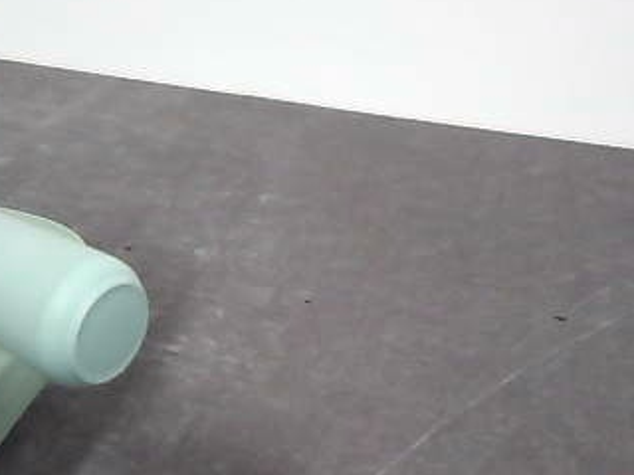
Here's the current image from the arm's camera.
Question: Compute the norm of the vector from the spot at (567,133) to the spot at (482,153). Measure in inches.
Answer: 3

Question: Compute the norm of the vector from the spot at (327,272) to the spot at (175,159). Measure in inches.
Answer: 7

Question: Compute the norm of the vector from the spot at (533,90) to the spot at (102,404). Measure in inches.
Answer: 19

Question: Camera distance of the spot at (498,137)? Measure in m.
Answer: 0.71

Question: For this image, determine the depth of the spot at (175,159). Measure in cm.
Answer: 60

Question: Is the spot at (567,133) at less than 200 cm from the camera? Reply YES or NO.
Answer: YES

